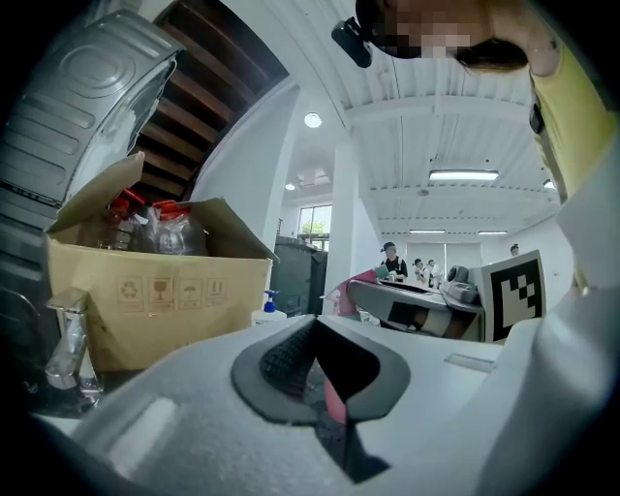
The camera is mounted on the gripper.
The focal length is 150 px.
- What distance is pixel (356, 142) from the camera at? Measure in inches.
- 64.8 inches.
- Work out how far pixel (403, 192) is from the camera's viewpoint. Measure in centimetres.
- 260.3 centimetres.
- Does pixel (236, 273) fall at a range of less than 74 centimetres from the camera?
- Yes.
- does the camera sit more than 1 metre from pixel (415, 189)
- Yes.
